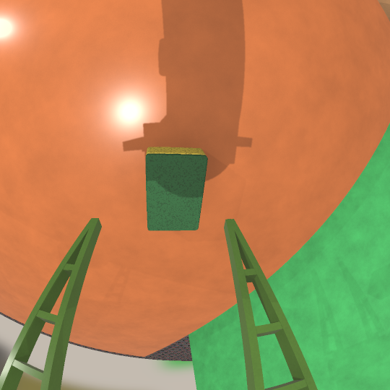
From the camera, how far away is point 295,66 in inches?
6.51

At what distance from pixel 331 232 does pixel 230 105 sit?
517mm

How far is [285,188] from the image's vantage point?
24.6 cm

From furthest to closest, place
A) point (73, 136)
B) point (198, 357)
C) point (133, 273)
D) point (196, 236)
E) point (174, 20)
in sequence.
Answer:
1. point (198, 357)
2. point (133, 273)
3. point (196, 236)
4. point (73, 136)
5. point (174, 20)

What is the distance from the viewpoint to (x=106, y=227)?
9.10 inches

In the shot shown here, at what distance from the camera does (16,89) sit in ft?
0.409

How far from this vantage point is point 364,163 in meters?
0.252

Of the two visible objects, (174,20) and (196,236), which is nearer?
(174,20)

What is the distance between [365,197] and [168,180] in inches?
22.21

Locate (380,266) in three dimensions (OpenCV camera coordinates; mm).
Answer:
(459, 172, 310)

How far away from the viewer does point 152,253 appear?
0.266 metres

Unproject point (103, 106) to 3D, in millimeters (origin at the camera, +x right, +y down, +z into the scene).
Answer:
(-86, -85, 160)

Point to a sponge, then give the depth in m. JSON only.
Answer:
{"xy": [175, 188], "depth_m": 0.187}

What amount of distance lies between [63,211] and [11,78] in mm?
176

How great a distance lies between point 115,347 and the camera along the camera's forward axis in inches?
19.28

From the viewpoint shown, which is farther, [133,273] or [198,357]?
[198,357]

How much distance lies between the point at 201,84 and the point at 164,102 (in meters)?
0.039

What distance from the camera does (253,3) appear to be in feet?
0.411
